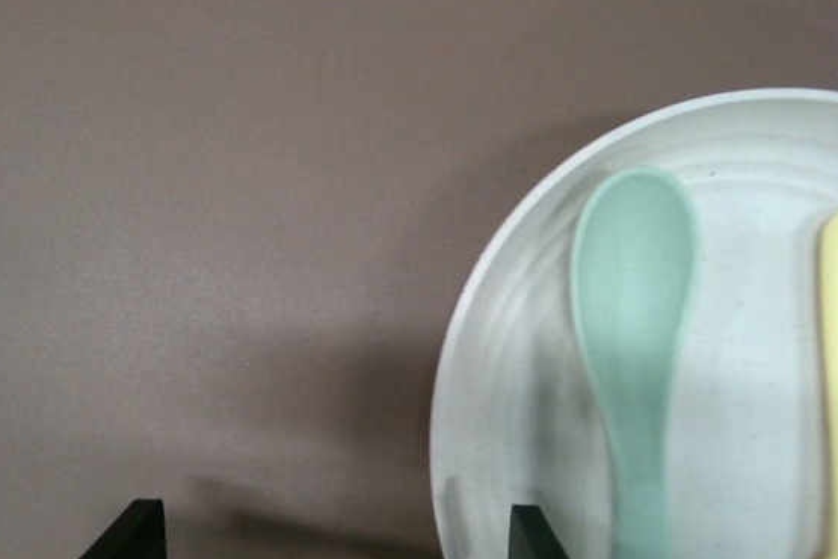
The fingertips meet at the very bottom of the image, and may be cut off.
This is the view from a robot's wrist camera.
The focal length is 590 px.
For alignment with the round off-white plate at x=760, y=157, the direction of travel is right.
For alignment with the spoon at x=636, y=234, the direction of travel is right.
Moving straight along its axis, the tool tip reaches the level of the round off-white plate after 2.7 cm.
